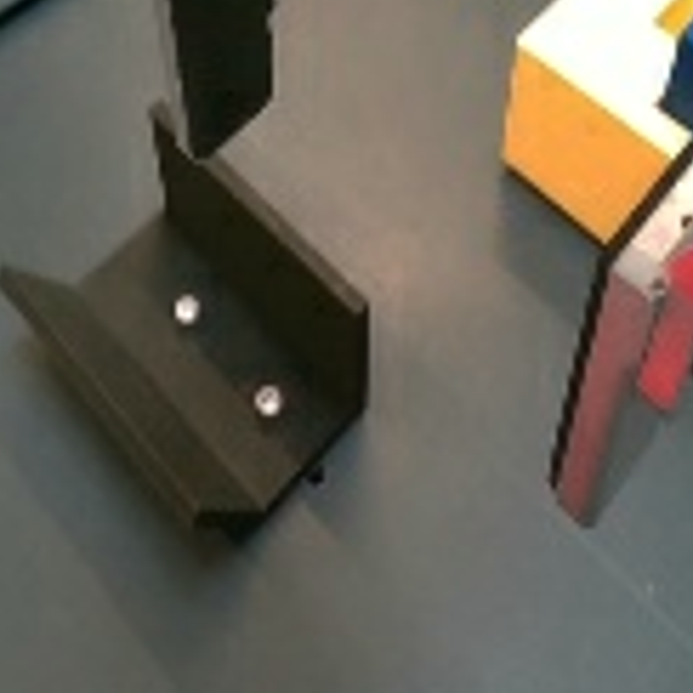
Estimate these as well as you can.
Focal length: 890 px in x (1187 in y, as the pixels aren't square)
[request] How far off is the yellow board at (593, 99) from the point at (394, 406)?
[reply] 12.4 cm.
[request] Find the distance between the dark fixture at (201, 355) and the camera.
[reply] 36.8 cm.
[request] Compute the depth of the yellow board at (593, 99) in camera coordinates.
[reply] 37.1 cm.
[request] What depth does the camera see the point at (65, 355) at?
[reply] 32.9 cm.
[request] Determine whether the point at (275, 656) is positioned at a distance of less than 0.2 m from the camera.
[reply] No.
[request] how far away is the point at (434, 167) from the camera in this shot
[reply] 42.8 cm.
